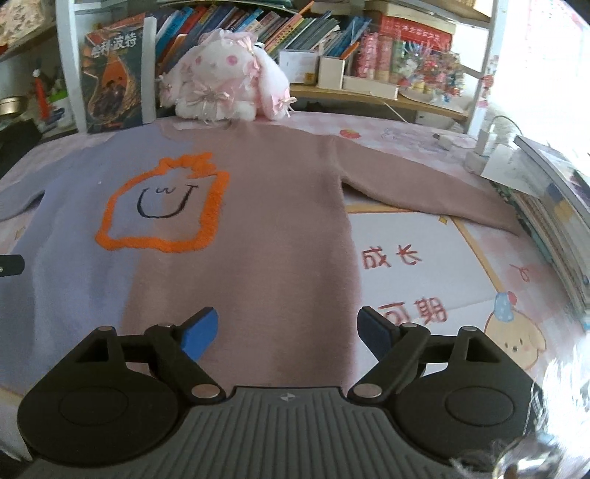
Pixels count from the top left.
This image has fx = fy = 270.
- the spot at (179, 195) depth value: 0.283 m
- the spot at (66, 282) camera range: 0.191 m
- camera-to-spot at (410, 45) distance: 0.463 m
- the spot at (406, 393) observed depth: 0.052 m
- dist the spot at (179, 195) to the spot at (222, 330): 0.169 m
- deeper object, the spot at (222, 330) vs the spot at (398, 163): the spot at (398, 163)
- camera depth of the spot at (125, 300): 0.189 m
